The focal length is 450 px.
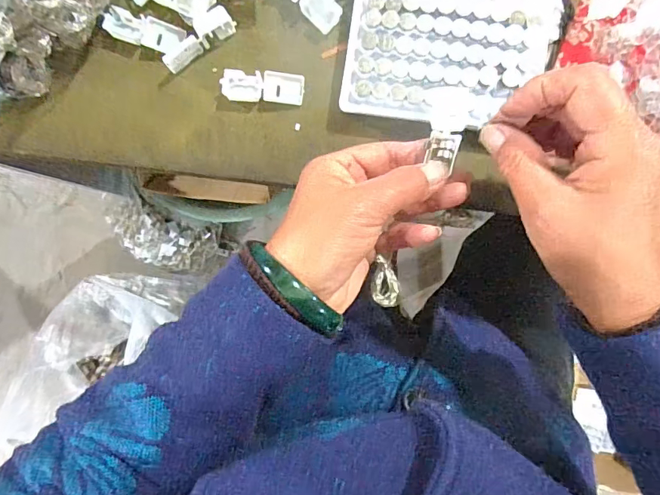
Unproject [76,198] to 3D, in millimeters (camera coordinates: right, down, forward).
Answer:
(-571, -110, 1008)

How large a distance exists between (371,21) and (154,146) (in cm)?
17.2

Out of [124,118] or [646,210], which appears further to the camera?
[124,118]

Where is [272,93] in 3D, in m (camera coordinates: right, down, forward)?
(-0.039, -0.107, 0.309)

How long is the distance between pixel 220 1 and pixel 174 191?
57.5 cm

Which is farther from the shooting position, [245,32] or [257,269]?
[245,32]

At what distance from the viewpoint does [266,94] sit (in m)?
0.308

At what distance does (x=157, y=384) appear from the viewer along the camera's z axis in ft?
0.787

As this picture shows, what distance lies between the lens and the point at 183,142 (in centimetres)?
31.7

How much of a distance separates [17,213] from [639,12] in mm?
1178

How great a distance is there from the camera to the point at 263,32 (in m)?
0.317

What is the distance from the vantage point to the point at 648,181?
0.670 feet

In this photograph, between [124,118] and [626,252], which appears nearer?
[626,252]

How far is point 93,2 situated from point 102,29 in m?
0.016

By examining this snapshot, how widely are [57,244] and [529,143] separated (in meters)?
1.057

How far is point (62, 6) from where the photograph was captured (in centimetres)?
28.6

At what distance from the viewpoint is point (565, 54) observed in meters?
0.298

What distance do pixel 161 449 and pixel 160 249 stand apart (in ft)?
2.433

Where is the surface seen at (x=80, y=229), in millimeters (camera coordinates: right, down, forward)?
(-568, -40, 1019)

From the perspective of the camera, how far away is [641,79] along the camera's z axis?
29.4 centimetres

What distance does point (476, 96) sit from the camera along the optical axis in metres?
0.294

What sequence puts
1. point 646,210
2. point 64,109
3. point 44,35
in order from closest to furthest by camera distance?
point 646,210 < point 44,35 < point 64,109

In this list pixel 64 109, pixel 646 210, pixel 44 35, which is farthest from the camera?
pixel 64 109
